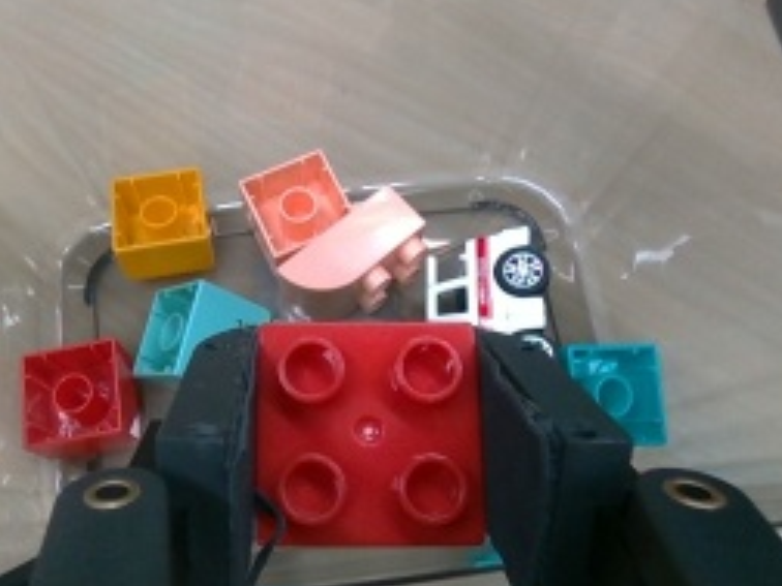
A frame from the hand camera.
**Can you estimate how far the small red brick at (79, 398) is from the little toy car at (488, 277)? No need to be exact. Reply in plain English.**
As the crow flies, the little toy car to the small red brick at (79, 398) is 5 inches.

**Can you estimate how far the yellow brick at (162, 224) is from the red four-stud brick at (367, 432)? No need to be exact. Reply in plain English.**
As the crow flies, the red four-stud brick at (367, 432) to the yellow brick at (162, 224) is 6 inches.

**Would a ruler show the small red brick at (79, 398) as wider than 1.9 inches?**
No.

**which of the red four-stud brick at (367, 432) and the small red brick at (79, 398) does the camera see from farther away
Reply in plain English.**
Checking the red four-stud brick at (367, 432) against the small red brick at (79, 398), the farther from the camera turns out to be the small red brick.

